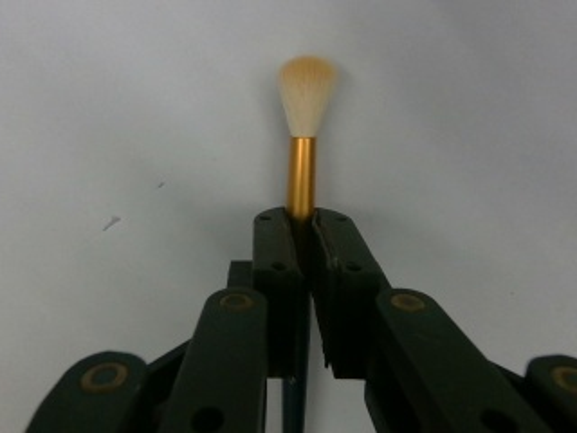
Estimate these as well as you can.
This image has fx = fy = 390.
<question>The surface at (164, 323) is how far from the camera? No need to be exact.</question>
<answer>~12 centimetres</answer>
<question>Tell me the distance between the surface at (538, 64) and the surface at (53, 350). No need to be exact.</question>
<answer>~17 centimetres</answer>
<question>What's the camera depth reading for the surface at (264, 184)? No need to be exact.</question>
<answer>~11 centimetres</answer>
<question>What is the direct line distance between the surface at (164, 323) and the surface at (31, 125)? No need to be exact.</question>
<answer>~7 centimetres</answer>
